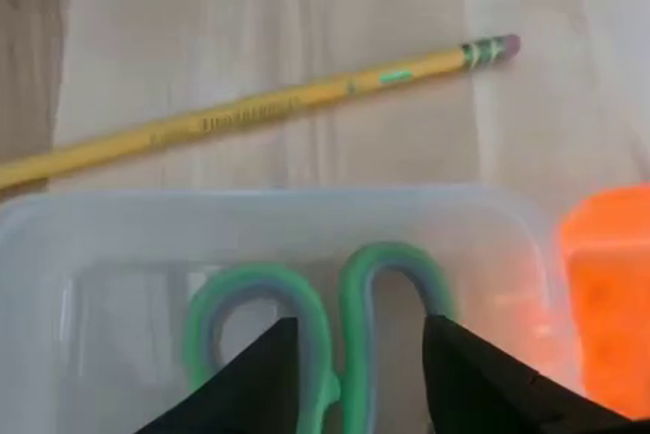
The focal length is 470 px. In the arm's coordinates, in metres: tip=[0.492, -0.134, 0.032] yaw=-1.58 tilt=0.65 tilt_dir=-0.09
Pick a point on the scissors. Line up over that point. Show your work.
Scissors: pixel (327, 361)
Going straight down, the gripper lands at: (350, 341)
Gap right in the picture ~ -0.006 m
Gap up in the picture ~ -0.005 m
Picture right, in the arm's axes = (cos(yaw), sin(yaw)) = (cos(-1.58), sin(-1.58)) = (-0.009, -1.000)
Picture up, in the arm's axes = (-sin(yaw), cos(yaw)) = (1.000, -0.009)
Move = gap right * picture right + gap up * picture up = -0.006 * (-0.009, -1.000) + (-0.005) * (1.000, -0.009) = (-0.005, 0.006) m
New position = tip + move = (0.492, -0.134) + (-0.005, 0.006) = (0.487, -0.128) m
Distance to move = sqrt((-0.005)**2 + 0.006**2) = 0.008 m
Already lined up (within 0.02 m)? 0.008 < 0.02, so yes
